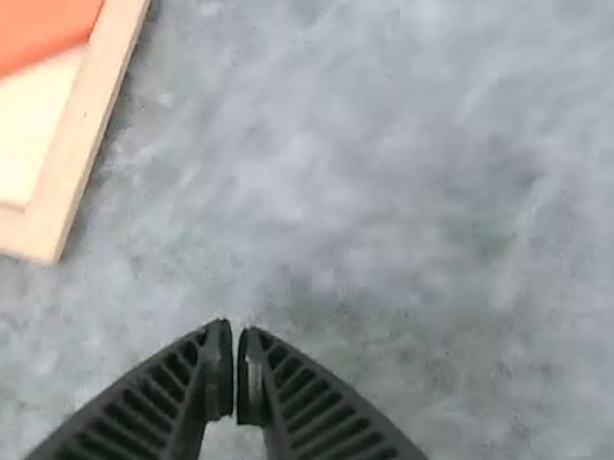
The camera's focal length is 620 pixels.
**please estimate depth for the spot at pixel [341, 35]
Report lengths in millimetres. Number only.**
195

**dist the spot at pixel [341, 35] to the spot at pixel [105, 194], in millimetres? Number only.**
87

**What's nearer the camera in this picture, the spot at pixel [24, 77] or the spot at pixel [525, 214]?**
spot at pixel [24, 77]

**depth from camera for the spot at pixel [491, 412]
Report lengths in millimetres. Number only.**
182

**Need depth of the spot at pixel [105, 194] from the camera. Report lengths in millimetres. Number only.**
169

**Tell me if the spot at pixel [98, 459] is farther away than the spot at pixel [50, 360]. (yes/no)**
no

